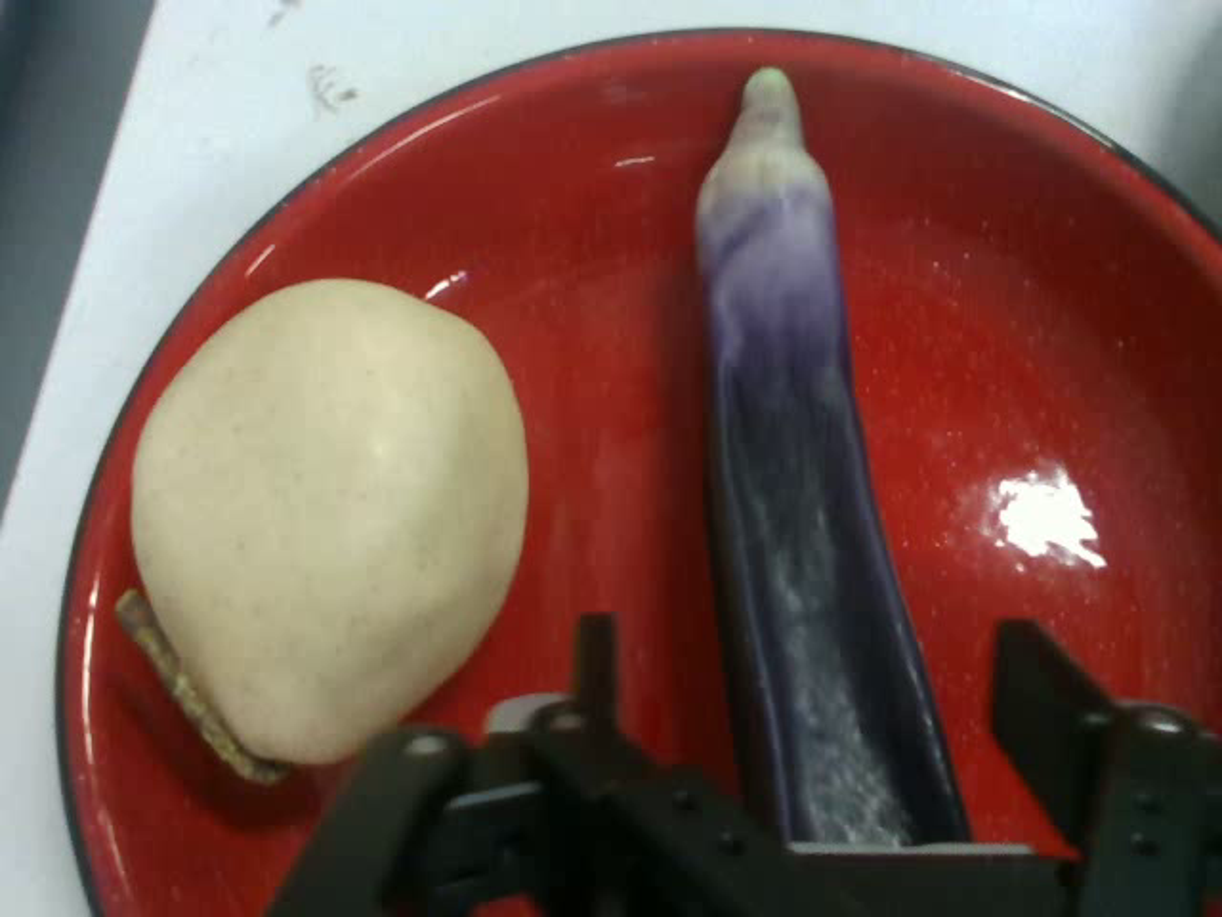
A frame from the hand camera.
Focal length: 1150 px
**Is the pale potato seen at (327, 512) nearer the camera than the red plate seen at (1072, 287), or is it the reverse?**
The pale potato.

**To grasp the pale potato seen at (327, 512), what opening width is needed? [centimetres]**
Roughly 8.4 cm.

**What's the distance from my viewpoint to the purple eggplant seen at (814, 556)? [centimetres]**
Roughly 20.8 cm.

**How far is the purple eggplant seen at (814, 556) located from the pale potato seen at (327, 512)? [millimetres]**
Roughly 86 mm.

